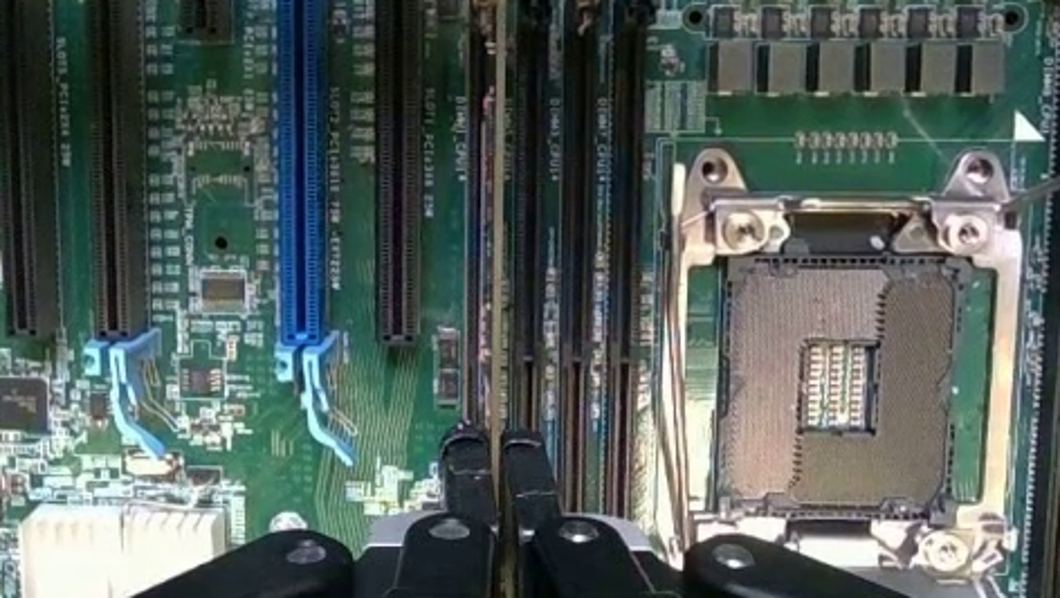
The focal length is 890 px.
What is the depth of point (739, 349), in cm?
19.0
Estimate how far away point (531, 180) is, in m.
0.19
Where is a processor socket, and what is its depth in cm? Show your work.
Pixel: (843, 378)
Edges: (658, 349), (1015, 366)
Apparent size = √((1015 - 658)² + (366 - 349)²) = 357 px
True size ≈ 7.7 cm
Distance = focal length × true size / apparent size = 890 × 7.7 / 357 = 19.2 cm
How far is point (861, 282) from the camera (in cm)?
18.8
